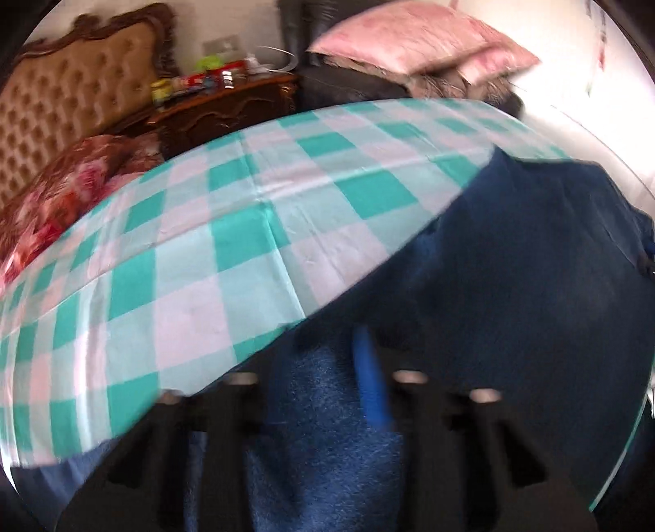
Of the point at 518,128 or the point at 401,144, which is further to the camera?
the point at 518,128

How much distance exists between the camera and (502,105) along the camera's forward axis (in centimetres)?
67.3

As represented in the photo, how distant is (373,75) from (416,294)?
75.3 cm

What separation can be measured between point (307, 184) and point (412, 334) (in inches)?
6.49

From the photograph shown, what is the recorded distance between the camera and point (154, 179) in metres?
0.277

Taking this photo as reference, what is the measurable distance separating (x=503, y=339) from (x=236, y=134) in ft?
1.300

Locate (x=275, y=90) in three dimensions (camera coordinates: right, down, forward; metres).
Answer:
(-0.193, -0.677, 0.771)

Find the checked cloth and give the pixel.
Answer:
(229, 246)

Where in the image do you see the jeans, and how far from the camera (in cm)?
[532, 287], 12.3 cm

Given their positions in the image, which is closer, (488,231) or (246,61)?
(488,231)

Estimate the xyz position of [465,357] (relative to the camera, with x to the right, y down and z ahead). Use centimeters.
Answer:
(6.9, 4.4, 10.7)

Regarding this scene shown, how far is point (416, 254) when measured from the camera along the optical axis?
5.63 inches

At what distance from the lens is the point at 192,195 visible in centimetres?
23.5

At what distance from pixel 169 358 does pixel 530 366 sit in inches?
8.50

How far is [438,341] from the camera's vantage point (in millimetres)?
112

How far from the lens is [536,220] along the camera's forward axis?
155mm

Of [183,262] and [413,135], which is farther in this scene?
[413,135]

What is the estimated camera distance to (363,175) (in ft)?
0.744

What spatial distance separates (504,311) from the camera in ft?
0.386
